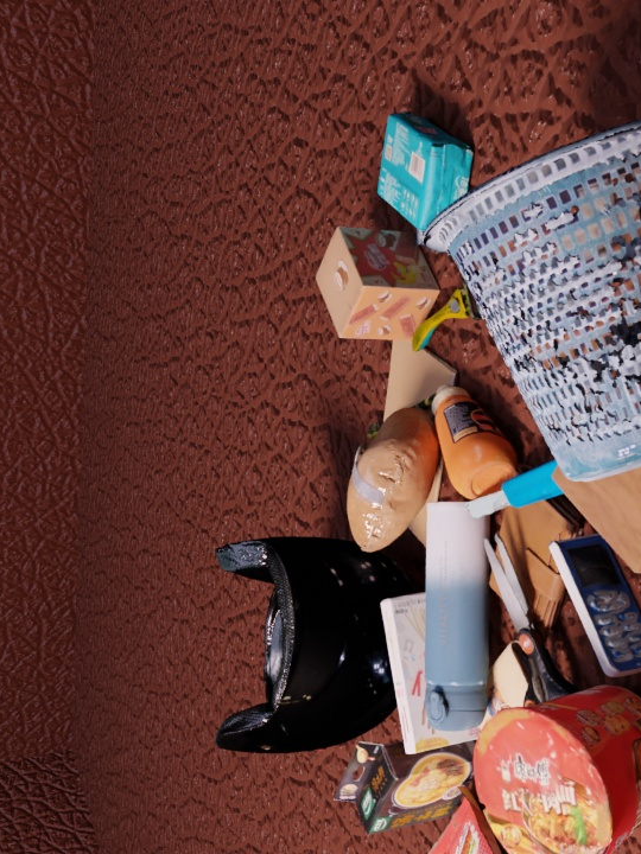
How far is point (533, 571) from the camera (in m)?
0.98
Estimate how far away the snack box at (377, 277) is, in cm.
116.8
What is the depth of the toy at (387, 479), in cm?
113.8
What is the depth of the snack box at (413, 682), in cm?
112.1
